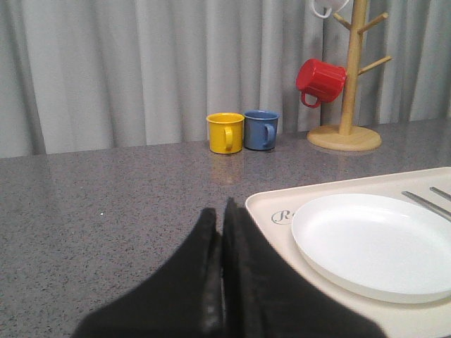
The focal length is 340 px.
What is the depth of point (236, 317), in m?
0.079
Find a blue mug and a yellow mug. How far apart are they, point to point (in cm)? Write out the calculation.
Blue mug: pixel (261, 122), depth ≈ 68.5 cm
Yellow mug: pixel (226, 124), depth ≈ 66.4 cm
Gap across the image ≈ 6.9 cm
Depth gap = 68.5 − 66.4 = 2.1 cm
Straight-line distance = √(gap across the image² + depth gap²) = √(6.9² + 2.1²) = 7.2 cm
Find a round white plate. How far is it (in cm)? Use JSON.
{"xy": [382, 248], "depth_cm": 39.1}
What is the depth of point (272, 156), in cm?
67.9
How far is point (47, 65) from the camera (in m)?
0.654
